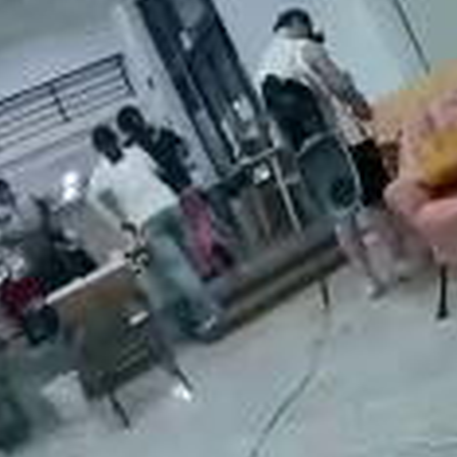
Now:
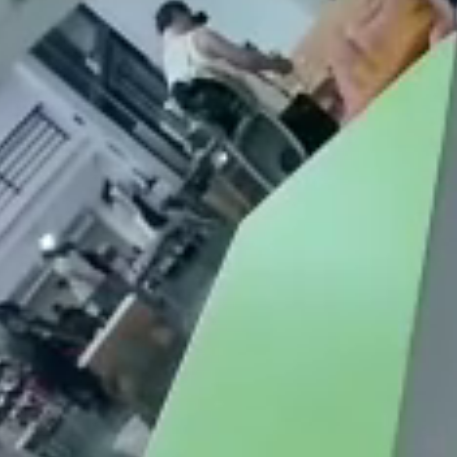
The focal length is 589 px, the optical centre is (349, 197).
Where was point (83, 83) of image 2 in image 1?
[170, 52]
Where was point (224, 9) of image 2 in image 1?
[335, 38]
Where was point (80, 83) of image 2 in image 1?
[166, 50]
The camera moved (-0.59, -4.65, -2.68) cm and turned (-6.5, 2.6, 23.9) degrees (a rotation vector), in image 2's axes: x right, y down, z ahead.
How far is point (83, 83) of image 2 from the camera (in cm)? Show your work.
Same point in image 1: (170, 52)
Lens distortion: too large to triangulate
Estimated depth ≈ 521.6 cm
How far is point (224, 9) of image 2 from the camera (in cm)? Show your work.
Same point in image 1: (335, 38)
Lens distortion: too large to triangulate
Estimated depth ≈ 503.4 cm
